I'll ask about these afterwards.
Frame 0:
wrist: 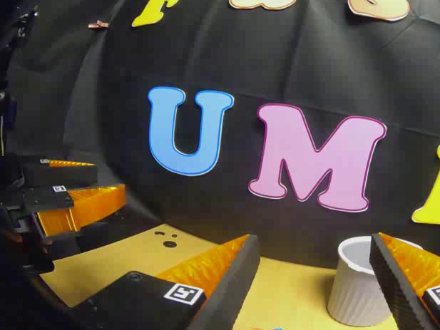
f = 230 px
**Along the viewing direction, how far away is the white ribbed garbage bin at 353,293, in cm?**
about 34.6 cm

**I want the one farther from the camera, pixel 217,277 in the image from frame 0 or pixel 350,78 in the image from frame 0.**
pixel 350,78 in the image from frame 0

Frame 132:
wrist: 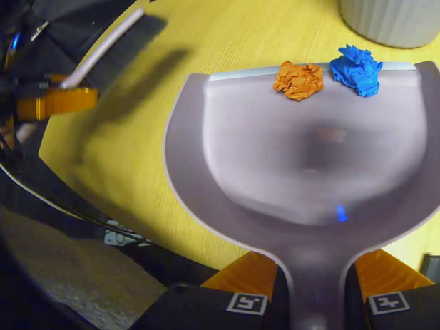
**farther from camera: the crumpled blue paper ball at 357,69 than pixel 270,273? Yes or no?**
yes

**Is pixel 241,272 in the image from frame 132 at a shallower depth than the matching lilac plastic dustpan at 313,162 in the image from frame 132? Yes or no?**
yes

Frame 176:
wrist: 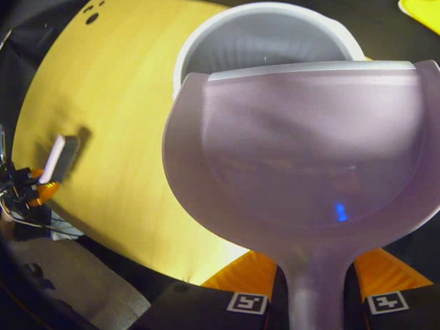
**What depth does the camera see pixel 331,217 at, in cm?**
about 14.3 cm

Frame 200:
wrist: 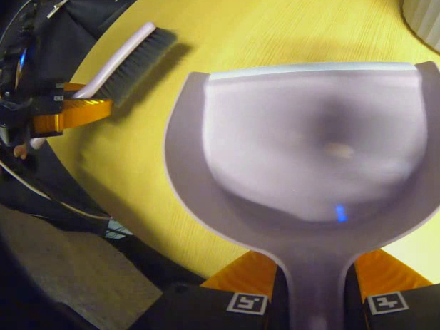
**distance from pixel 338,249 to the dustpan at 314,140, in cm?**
about 9.5 cm

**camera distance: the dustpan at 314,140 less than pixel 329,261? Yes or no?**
no

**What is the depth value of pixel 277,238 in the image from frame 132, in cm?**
about 13.5 cm

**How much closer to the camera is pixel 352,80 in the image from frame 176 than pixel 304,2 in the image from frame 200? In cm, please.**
8.8 cm

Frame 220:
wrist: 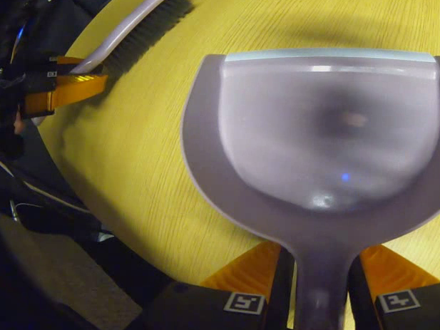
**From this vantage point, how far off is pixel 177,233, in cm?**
about 22.1 cm

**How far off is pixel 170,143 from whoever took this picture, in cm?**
about 23.2 cm

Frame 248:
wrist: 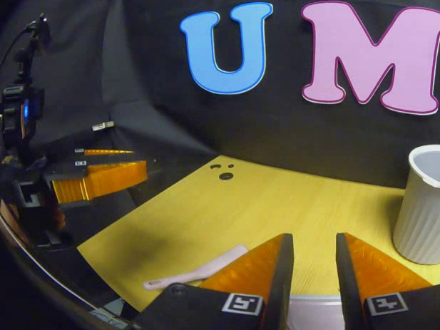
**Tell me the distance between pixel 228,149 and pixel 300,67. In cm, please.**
about 44.3 cm

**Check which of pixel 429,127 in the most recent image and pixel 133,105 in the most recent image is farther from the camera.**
pixel 133,105 in the most recent image

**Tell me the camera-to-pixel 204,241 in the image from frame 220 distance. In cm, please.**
about 20.7 cm

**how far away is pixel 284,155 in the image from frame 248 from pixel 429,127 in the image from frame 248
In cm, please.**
about 45.8 cm

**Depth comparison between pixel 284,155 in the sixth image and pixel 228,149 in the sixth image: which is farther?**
pixel 228,149 in the sixth image

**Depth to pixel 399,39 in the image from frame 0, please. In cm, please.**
about 38.1 cm

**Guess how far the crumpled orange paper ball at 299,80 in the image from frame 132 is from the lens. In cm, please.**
about 15.7 cm

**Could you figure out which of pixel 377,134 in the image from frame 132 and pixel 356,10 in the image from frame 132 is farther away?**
pixel 356,10 in the image from frame 132

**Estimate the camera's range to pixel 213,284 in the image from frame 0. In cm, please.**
about 9.8 cm

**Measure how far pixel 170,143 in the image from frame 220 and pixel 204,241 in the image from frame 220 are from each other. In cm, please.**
about 11.0 cm

